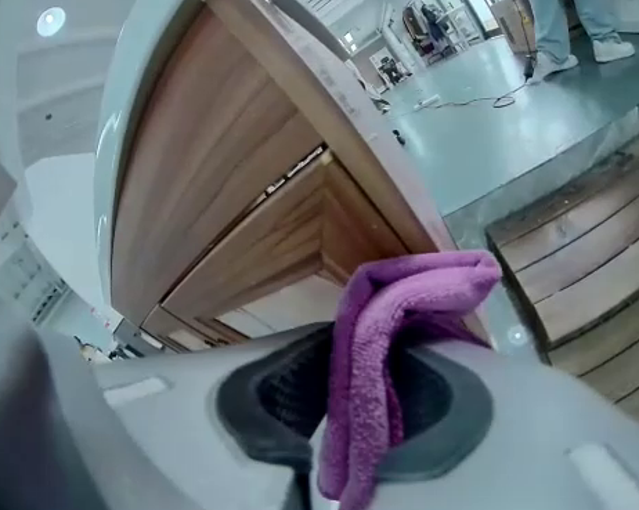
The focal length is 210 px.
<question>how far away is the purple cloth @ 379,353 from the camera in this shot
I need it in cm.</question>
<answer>9 cm</answer>
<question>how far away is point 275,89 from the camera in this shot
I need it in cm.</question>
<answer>6 cm</answer>
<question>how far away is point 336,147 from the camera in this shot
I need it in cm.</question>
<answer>7 cm</answer>
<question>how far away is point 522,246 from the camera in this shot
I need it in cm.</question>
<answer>39 cm</answer>
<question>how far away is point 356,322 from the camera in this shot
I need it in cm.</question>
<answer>10 cm</answer>
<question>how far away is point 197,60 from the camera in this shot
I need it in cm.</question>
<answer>6 cm</answer>
